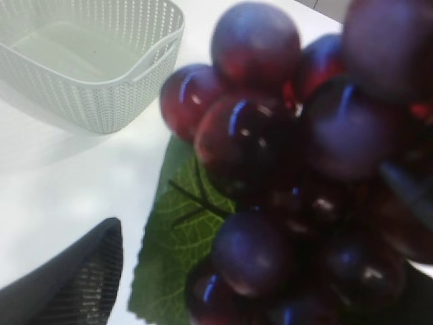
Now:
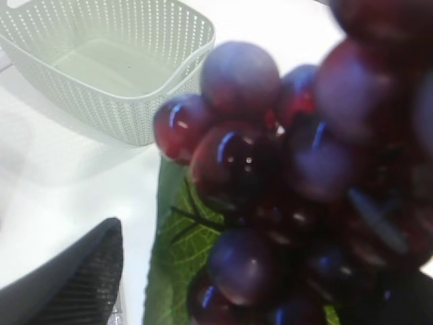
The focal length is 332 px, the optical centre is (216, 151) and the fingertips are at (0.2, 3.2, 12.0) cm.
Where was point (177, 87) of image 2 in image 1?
[143, 74]
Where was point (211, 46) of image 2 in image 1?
[180, 34]
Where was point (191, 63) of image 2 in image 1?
[159, 50]
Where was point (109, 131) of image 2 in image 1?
[70, 117]
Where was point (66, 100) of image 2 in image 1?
[24, 83]
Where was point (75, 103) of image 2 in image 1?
[33, 87]
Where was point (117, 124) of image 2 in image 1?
[78, 110]
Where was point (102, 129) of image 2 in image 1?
[62, 115]
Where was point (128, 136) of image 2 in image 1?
[90, 123]
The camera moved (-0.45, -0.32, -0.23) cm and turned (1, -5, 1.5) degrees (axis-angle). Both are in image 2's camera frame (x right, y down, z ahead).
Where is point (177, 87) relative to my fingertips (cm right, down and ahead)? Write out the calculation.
In image 1: (143, 74)
Lens distortion: small
With the camera's turn undone = (143, 74) rotated by (-1, 5, -1.5) degrees = (171, 83)
Shift in x = 171 - 177 = -6 px, too small to triangulate
Depth by eye: about 31.5 cm
Right of the camera = (x - centre x) * depth / focal length = (177 - 216) * 31.5 / 332 = -3.7 cm
Down from the camera = (y - centre y) * depth / focal length = (87 - 151) * 31.5 / 332 = -6.1 cm
From the fingertips = (right, down, depth) - fingertips = (-3.7, -6.1, 31.5) - (0.2, 3.2, 12.0) = (-3.9, -9.3, 19.5) cm
Would the fingertips close on that exact spot? no
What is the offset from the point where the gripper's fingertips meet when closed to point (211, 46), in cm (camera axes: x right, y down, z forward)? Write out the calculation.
In image 1: (180, 34)
Lens distortion: small
With the camera's turn undone = (180, 34) rotated by (-1, 5, -1.5) degrees = (206, 42)
Shift in x = 206 - 211 = -5 px, too small to triangulate
Depth by eye: about 33.3 cm
Right of the camera = (x - centre x) * depth / focal length = (211 - 216) * 33.3 / 332 = -0.5 cm
Down from the camera = (y - centre y) * depth / focal length = (46 - 151) * 33.3 / 332 = -10.5 cm
From the fingertips = (right, down, depth) - fingertips = (-0.5, -10.5, 33.3) - (0.2, 3.2, 12.0) = (-0.7, -13.7, 21.3) cm
Would the fingertips close on that exact spot? no
